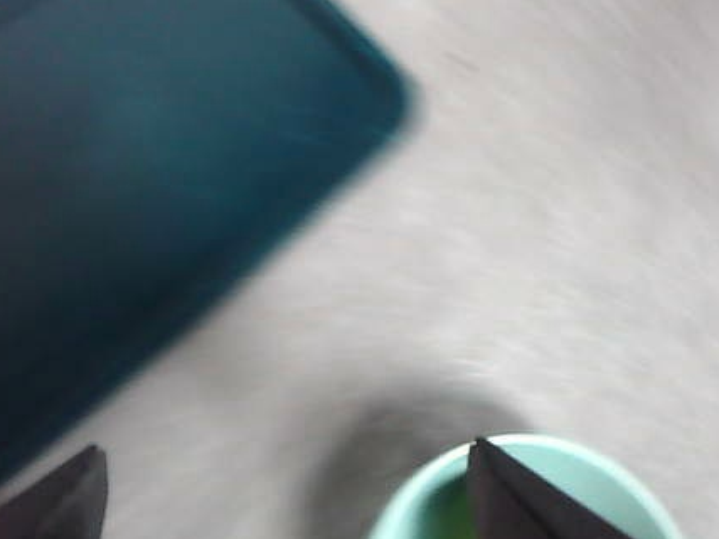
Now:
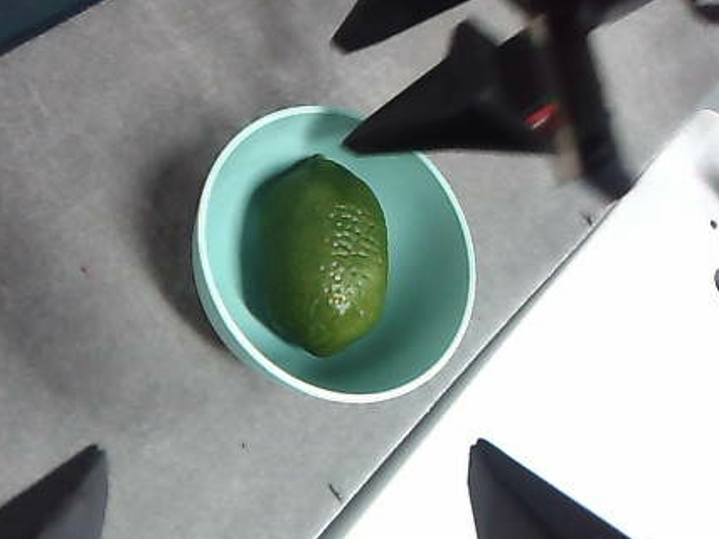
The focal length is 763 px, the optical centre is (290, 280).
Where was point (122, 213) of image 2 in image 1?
[272, 533]
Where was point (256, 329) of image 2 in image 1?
out of view
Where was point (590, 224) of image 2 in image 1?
out of view
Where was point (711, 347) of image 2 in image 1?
out of view
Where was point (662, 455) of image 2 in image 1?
out of view
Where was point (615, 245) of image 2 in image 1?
out of view
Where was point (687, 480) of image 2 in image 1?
out of view
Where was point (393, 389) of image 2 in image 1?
out of view
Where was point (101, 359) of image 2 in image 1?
out of view
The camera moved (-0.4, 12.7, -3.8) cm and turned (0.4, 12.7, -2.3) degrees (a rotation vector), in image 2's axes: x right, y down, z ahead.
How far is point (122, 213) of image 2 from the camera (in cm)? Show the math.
Match in image 1: (272, 533)
Lens distortion: small
Corrected for the turn = (272, 533) rotated by (-0.4, -12.7, 2.3) degrees = (88, 543)
Parallax in y = 543 - 213 = 330 px
Pixels from centre = 543 - 280 = 263 px
Depth = (focal length · move down - pixels from centre · move ahead) / parallax = (763 · 12.7 - 263 · (-3.8)) / 330 = (9690.1 - (-999.4)) / 330 = 10689.5 / 330 = 32.4 cm
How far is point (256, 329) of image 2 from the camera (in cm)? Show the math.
Match in image 1: out of view, so can't triangulate
Depth by eye ≈ 33.4 cm
